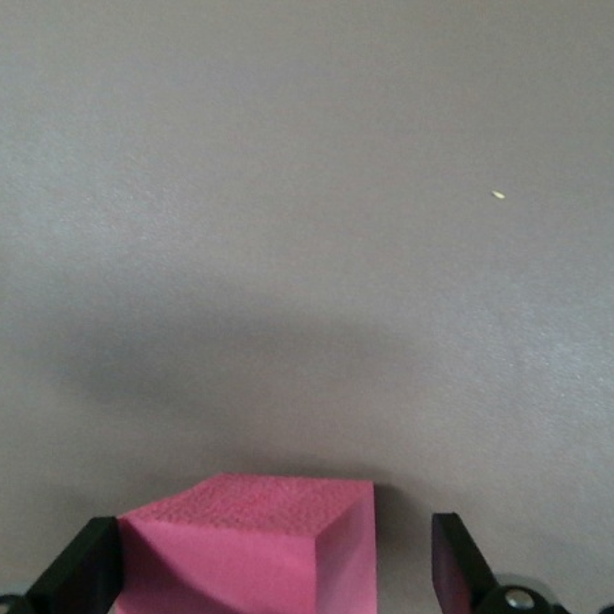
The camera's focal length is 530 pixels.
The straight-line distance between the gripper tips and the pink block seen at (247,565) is 3 centimetres.
